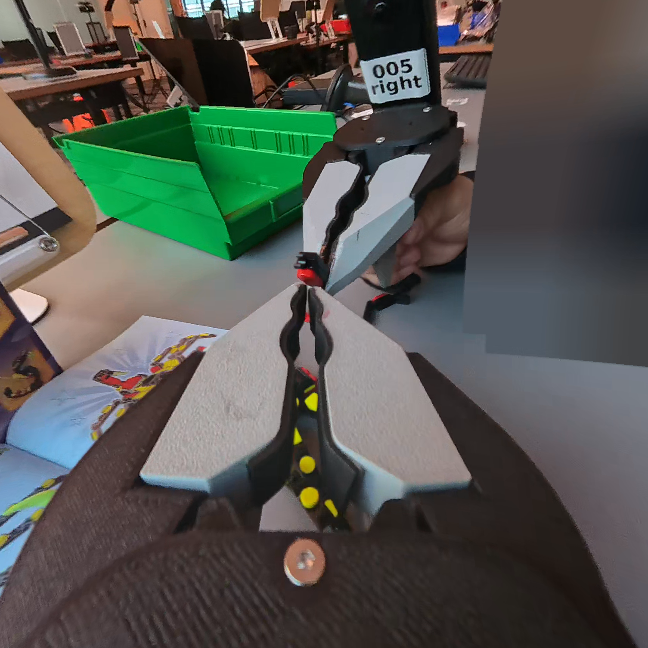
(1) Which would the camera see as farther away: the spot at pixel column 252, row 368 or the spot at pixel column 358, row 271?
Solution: spot at pixel column 358, row 271
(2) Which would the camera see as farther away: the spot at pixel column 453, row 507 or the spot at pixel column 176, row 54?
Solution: spot at pixel column 176, row 54
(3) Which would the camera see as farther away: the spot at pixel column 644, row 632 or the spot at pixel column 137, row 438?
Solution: spot at pixel column 644, row 632
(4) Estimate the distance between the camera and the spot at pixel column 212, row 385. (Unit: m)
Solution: 0.083
